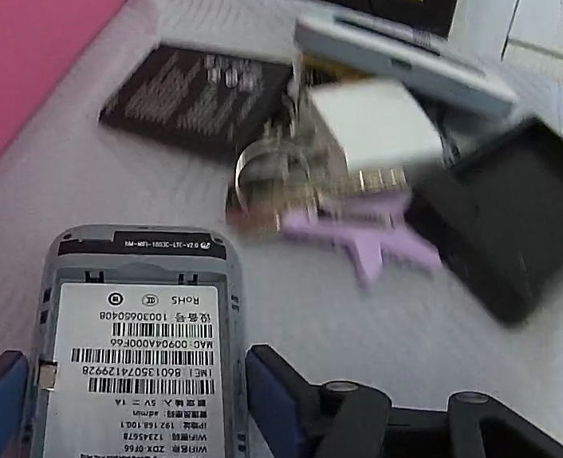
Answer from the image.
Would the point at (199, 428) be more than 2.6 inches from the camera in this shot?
yes
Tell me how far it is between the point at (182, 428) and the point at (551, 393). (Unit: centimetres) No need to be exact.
12 centimetres
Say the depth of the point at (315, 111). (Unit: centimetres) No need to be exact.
21 centimetres
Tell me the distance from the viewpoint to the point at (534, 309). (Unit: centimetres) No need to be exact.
18 centimetres
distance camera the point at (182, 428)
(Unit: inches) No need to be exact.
5 inches
